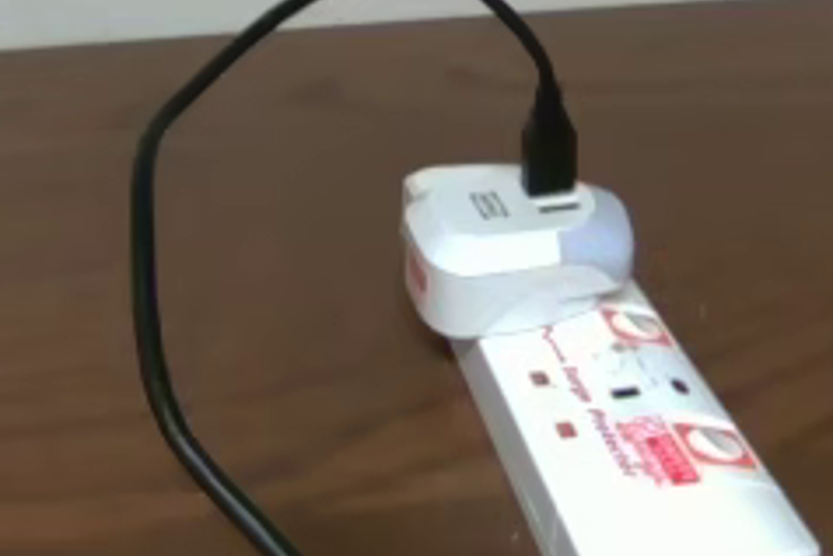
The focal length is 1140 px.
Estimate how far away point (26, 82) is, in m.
0.570
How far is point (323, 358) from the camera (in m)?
0.379
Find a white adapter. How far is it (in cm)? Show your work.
Position in the image: (516, 253)
Endpoints: (407, 251), (631, 251)
Apparent span = 631 - 407 = 224 px
True span ≈ 6.9 cm
Depth = focal length · true span / apparent span = 1140 · 6.9 / 224 = 35.1 cm
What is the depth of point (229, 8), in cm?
61.4
